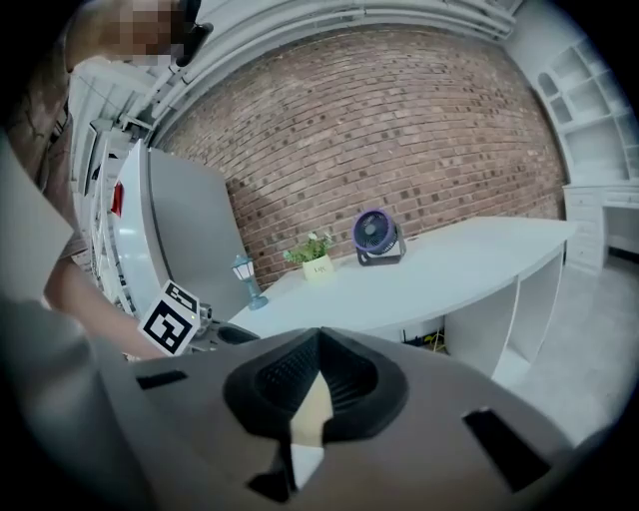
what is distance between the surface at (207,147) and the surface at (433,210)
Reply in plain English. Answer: Roughly 1.606 meters.
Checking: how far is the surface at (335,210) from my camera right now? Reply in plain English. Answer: The depth is 0.804 meters.
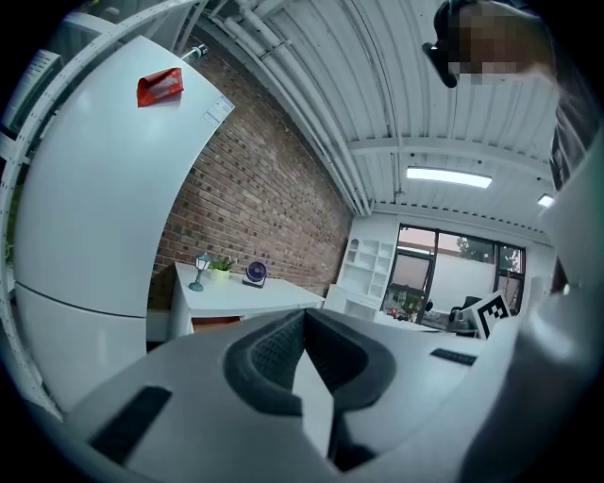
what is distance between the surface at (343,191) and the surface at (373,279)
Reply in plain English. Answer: Roughly 1.868 meters.
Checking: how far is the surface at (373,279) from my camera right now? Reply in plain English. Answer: The depth is 2.676 meters.
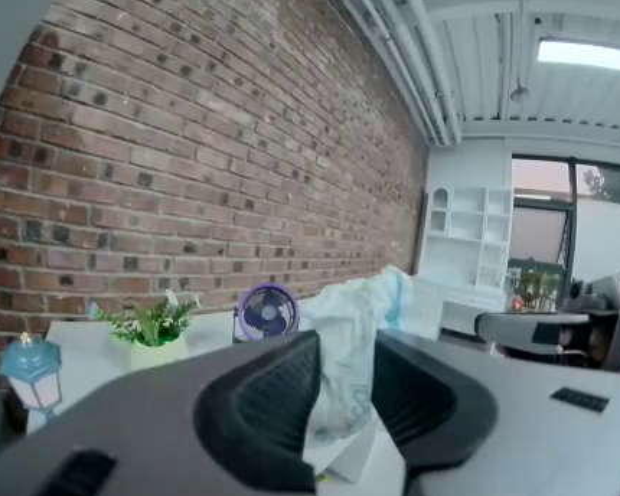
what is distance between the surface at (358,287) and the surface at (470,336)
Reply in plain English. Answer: Roughly 3.058 meters.
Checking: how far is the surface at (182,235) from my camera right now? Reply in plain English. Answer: The depth is 0.639 meters.
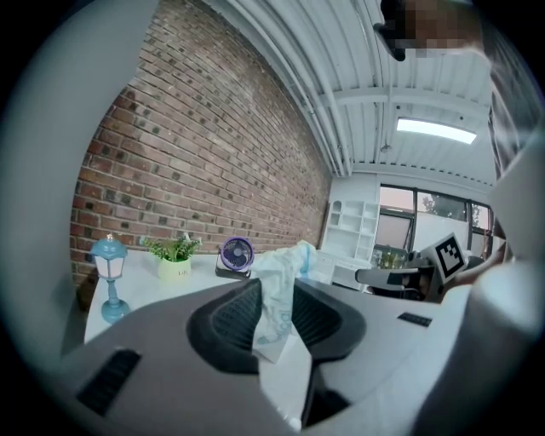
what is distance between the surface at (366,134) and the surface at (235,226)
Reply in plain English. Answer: Roughly 2.565 meters.
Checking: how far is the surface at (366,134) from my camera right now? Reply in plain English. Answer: The depth is 1.722 meters.
